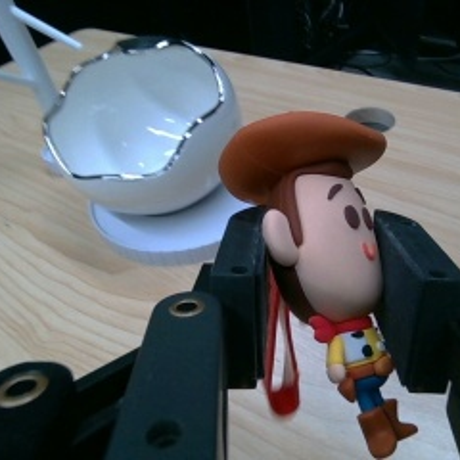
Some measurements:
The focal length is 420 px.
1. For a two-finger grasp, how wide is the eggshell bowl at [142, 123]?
approx. 12.6 cm
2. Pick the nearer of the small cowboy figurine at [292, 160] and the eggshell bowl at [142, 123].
the small cowboy figurine
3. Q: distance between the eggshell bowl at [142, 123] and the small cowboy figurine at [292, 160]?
approx. 29.1 cm
